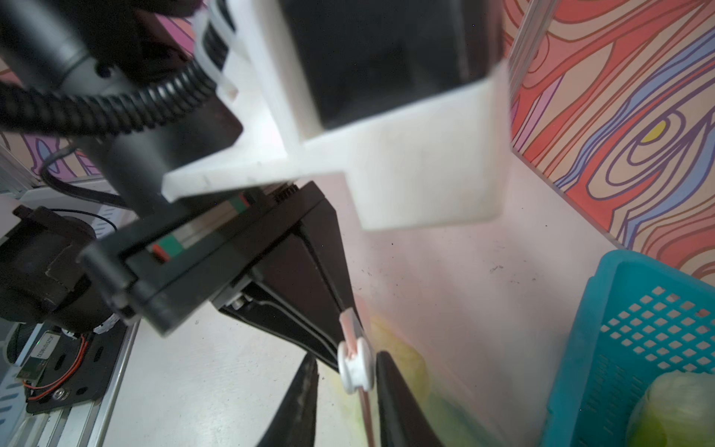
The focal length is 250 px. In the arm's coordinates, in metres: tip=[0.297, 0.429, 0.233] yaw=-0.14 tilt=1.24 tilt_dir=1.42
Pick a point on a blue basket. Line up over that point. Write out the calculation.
Blue basket: at (626, 339)
Spot straight below the gripper: (346, 365)
Offset right in the picture ≈ 0.328 m
Offset up in the picture ≈ 0.085 m
Picture right, in the arm's axes = (cos(yaw), sin(yaw)) = (cos(-0.14), sin(-0.14)) = (0.990, -0.140)
Picture up, in the arm's axes = (-sin(yaw), cos(yaw)) = (0.140, 0.990)
Move = offset right · picture right + offset up · picture up = 0.328 · (0.990, -0.140) + 0.085 · (0.140, 0.990) = (0.337, 0.038) m
Goal = tip + move = (0.297, 0.429) + (0.337, 0.038) = (0.634, 0.467) m
Length of the move = √(0.337² + 0.038²) = 0.339 m
Already lined up (within 0.02 m)? 0.339 ≥ 0.02, so no
